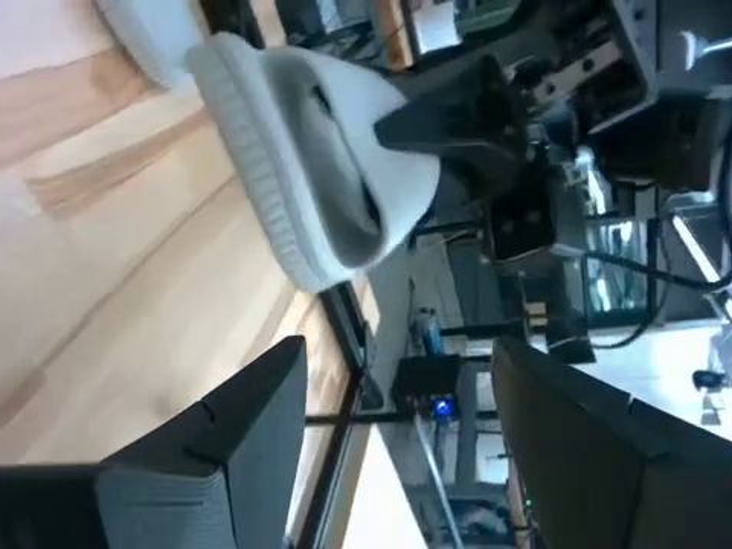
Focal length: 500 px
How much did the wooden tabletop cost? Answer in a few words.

Can't tell from the photo.

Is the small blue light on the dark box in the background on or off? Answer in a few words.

It is on.

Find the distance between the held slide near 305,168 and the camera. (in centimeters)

18.0

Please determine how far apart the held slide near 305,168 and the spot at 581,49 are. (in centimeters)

15.4

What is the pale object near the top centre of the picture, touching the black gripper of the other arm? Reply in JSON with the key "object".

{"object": "slide sandal"}

